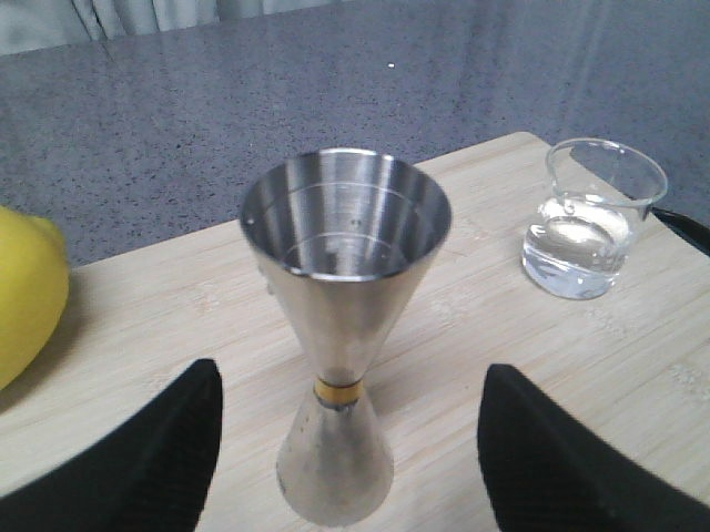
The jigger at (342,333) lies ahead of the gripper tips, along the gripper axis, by 0.6 centimetres.
